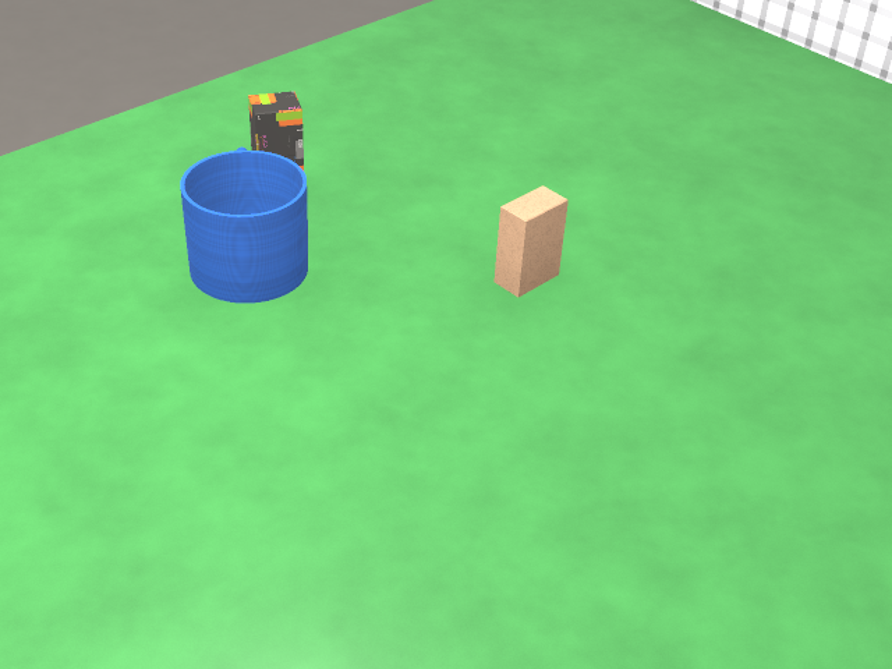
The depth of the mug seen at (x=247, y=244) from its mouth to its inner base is 7.1 centimeters.
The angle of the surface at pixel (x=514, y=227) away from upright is 0 degrees.
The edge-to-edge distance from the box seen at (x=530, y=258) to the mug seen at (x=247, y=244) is 14.2 centimeters.
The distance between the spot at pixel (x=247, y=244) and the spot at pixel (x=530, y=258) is 20.7 centimeters.
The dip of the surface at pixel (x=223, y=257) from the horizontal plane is 89 degrees.
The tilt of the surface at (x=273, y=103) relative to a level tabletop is 0 degrees.
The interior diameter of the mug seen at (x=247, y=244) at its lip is 8.5 centimeters.
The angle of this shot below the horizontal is 39 degrees.
